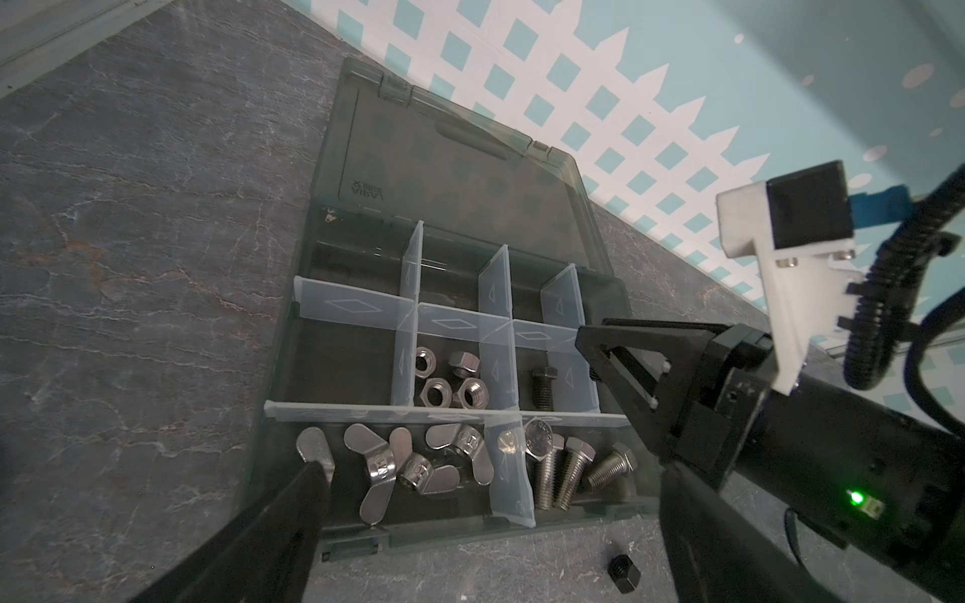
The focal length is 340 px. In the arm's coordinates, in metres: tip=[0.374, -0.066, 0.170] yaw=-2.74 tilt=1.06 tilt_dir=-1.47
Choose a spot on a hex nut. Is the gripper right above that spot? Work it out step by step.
Hex nut: at (464, 361)
Going straight down, the gripper lands at: (375, 493)
Error right in the image ≈ 0.051 m
Error up in the image ≈ 0.082 m
Image right, in the arm's axes = (cos(yaw), sin(yaw)) = (cos(-2.74), sin(-2.74)) = (-0.920, -0.391)
Image up, in the arm's axes = (-sin(yaw), cos(yaw)) = (0.391, -0.920)
Move = error right * image right + error up * image up = 0.051 * (-0.920, -0.391) + 0.082 * (0.391, -0.920) = (-0.015, -0.095) m
New position = tip + move = (0.374, -0.066) + (-0.015, -0.095) = (0.359, -0.161) m
Length of the move = sqrt((-0.015)^2 + (-0.095)^2) = 0.096 m
Lined up (within 0.02 m)? 0.096 >= 0.02, so no
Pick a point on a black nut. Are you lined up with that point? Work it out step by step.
Black nut: at (624, 574)
Going straight down, the gripper lands at: (375, 493)
Error right in the image ≈ 0.195 m
Error up in the image ≈ -0.051 m
Image right, in the arm's axes = (cos(yaw), sin(yaw)) = (cos(-2.74), sin(-2.74)) = (-0.920, -0.391)
Image up, in the arm's axes = (-sin(yaw), cos(yaw)) = (0.391, -0.920)
Move = error right * image right + error up * image up = 0.195 * (-0.920, -0.391) + (-0.051) * (0.391, -0.920) = (-0.199, -0.029) m
New position = tip + move = (0.374, -0.066) + (-0.199, -0.029) = (0.175, -0.095) m
Length of the move = sqrt((-0.199)^2 + (-0.029)^2) = 0.201 m
Lined up (within 0.02 m)? 0.201 >= 0.02, so no
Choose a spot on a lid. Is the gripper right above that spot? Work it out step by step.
Lid: at (417, 160)
Going straight down, the gripper lands at: (375, 493)
Error right in the image ≈ 0.001 m
Error up in the image ≈ 0.280 m
Image right, in the arm's axes = (cos(yaw), sin(yaw)) = (cos(-2.74), sin(-2.74)) = (-0.920, -0.391)
Image up, in the arm's axes = (-sin(yaw), cos(yaw)) = (0.391, -0.920)
Move = error right * image right + error up * image up = 0.001 * (-0.920, -0.391) + 0.280 * (0.391, -0.920) = (0.109, -0.258) m
New position = tip + move = (0.374, -0.066) + (0.109, -0.258) = (0.483, -0.324) m
Length of the move = sqrt(0.109^2 + (-0.258)^2) = 0.280 m
Lined up (within 0.02 m)? 0.280 >= 0.02, so no
